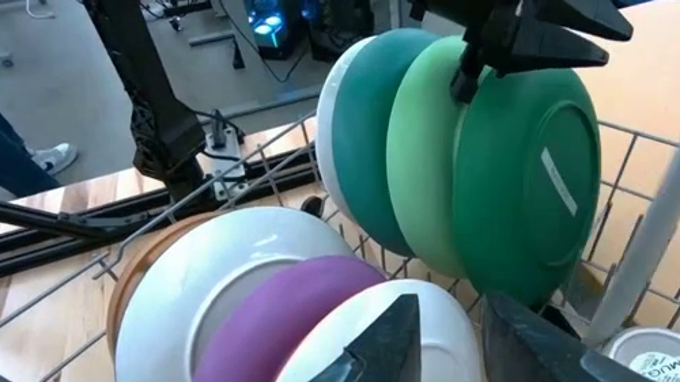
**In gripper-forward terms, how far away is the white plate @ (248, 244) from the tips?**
Approximately 8.3 inches.

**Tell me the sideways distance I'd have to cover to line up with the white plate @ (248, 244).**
Should be 4.9 inches to the left.

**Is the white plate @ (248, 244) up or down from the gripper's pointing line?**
Go down.

